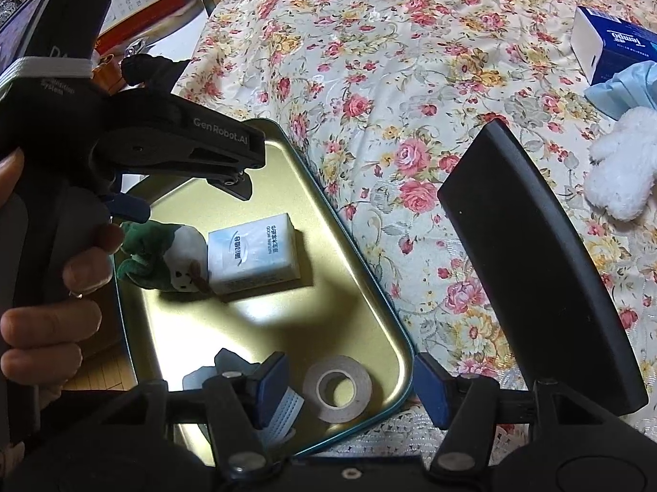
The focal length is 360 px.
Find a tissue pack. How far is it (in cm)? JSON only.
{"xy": [253, 252], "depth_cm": 26.5}
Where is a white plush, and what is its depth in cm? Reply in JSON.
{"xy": [631, 168], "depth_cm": 17.6}
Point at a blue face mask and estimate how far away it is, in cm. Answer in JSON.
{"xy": [631, 91], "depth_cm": 19.0}
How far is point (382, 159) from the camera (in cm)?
24.7
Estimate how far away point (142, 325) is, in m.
0.273
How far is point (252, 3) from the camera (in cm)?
38.4
